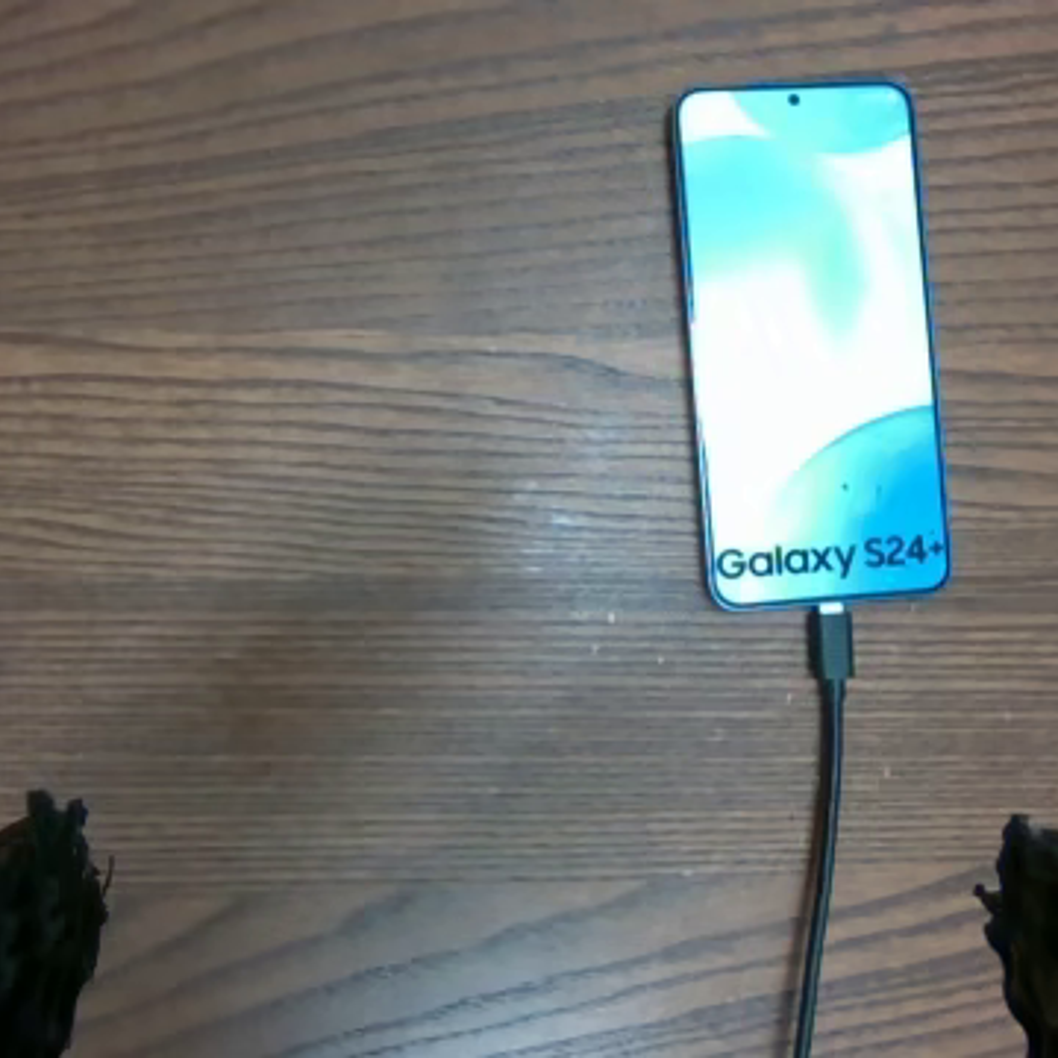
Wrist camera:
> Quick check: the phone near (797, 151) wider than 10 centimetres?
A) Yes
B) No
B
